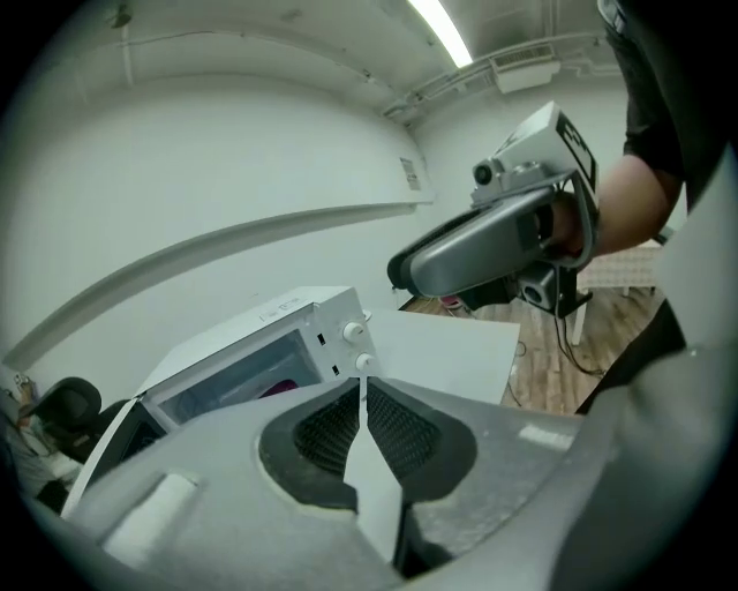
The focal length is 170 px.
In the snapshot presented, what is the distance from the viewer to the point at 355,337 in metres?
0.317

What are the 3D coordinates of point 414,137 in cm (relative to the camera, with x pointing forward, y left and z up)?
(256.2, -86.1, 284.2)

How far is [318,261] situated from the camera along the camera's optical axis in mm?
1506

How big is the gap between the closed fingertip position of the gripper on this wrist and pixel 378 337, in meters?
0.513

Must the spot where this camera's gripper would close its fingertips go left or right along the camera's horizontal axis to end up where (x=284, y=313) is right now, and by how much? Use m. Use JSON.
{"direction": "left", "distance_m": 0.154}

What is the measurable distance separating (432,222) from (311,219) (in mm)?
2426

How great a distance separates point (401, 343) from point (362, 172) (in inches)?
73.87

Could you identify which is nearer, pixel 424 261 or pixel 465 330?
pixel 424 261

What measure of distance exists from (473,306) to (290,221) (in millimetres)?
1503

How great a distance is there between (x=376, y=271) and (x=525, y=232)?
76.92 inches

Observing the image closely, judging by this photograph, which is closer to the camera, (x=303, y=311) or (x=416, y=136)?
(x=303, y=311)

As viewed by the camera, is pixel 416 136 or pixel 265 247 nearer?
pixel 265 247

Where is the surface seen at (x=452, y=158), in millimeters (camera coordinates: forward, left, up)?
(2369, -1434, 2247)

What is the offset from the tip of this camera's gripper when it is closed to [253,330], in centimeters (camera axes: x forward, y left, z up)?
(13.5, 19.2, -1.1)

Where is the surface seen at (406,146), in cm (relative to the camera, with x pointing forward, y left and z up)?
(236.6, -63.5, 240.7)

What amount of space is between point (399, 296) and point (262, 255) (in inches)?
67.23

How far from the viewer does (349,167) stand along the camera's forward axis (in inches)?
61.83

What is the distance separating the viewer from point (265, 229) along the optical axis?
1185 mm

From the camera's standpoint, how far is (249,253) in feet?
3.671

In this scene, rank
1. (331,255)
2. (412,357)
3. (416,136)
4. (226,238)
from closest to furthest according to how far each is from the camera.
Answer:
(412,357), (226,238), (331,255), (416,136)

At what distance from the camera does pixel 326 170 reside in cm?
138.7

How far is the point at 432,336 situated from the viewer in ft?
1.708

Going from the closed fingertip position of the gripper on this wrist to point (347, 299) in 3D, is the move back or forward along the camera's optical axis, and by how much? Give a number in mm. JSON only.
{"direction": "forward", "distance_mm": 210}

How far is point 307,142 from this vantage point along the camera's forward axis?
4.034ft

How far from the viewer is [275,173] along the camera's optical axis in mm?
1079

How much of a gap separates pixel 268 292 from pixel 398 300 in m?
1.610

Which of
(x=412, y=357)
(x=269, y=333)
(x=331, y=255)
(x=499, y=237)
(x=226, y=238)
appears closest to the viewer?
(x=499, y=237)
